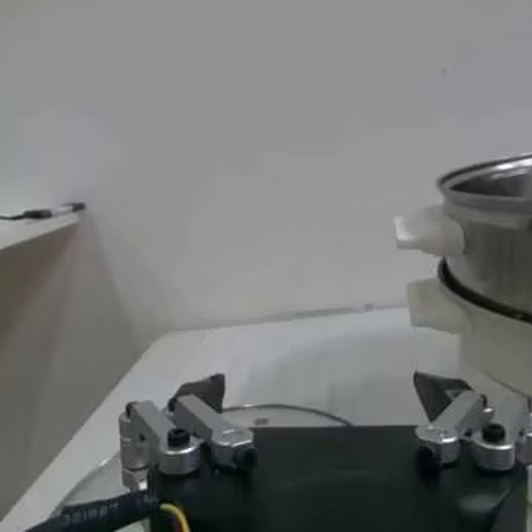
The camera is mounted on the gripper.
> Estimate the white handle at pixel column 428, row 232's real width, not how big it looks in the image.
43mm
